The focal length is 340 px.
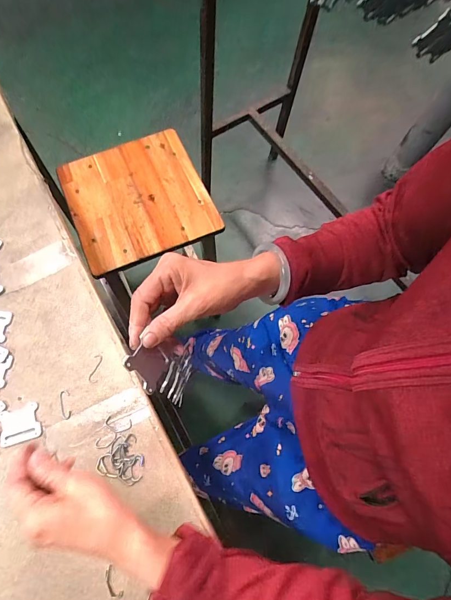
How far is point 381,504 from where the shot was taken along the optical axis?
1.184 feet

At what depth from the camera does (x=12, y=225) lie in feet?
1.67

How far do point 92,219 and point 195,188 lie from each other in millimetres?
233

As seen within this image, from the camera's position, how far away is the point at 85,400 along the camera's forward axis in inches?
16.83

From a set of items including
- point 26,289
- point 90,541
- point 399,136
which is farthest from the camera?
point 399,136

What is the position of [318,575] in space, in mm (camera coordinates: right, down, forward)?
(78, 236, 286)

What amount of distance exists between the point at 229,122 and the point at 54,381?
1141 millimetres

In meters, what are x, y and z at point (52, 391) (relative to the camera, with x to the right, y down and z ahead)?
(-0.232, 0.123, 0.429)

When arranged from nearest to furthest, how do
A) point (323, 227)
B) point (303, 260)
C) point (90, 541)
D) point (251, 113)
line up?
point (90, 541) → point (303, 260) → point (323, 227) → point (251, 113)

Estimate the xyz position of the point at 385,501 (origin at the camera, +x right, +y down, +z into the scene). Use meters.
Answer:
(0.165, 0.211, 0.359)

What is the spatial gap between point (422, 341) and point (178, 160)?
673 mm

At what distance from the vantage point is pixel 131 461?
40.5cm

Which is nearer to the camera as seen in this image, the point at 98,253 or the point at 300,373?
the point at 300,373

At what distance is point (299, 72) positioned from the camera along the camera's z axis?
58.12 inches

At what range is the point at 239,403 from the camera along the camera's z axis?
1.19 m

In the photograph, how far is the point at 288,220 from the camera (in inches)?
58.96

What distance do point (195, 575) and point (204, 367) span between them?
610 mm

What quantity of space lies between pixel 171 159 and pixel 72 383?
1.810 ft

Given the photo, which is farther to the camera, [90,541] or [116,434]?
[116,434]

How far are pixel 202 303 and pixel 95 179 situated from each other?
1.954 ft

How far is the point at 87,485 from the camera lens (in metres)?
0.27

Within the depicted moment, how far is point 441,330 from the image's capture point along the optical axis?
0.25 metres

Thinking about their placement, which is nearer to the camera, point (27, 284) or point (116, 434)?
point (116, 434)
